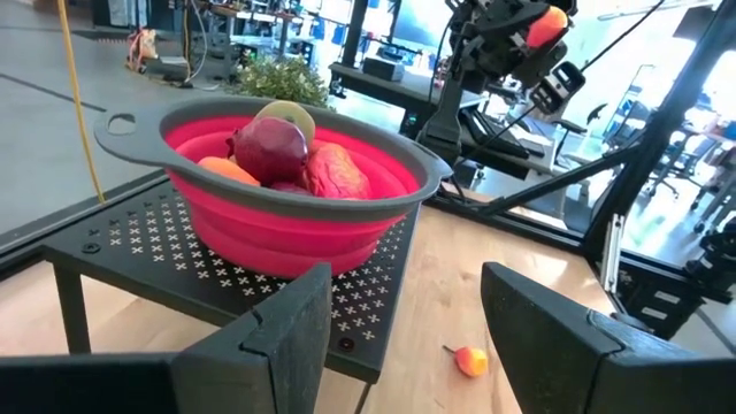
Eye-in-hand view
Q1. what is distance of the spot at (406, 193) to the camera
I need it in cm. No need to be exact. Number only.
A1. 29

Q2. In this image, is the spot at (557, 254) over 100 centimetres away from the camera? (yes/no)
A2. no

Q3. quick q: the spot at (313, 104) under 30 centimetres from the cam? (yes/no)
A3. no

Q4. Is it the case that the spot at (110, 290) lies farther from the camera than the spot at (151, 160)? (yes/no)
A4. yes

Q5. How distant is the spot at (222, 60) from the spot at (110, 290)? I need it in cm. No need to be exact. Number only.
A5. 425

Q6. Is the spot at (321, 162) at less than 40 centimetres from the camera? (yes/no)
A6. yes

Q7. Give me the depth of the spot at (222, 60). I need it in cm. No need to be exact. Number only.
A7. 402

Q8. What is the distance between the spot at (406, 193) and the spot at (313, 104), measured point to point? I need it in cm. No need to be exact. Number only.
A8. 37

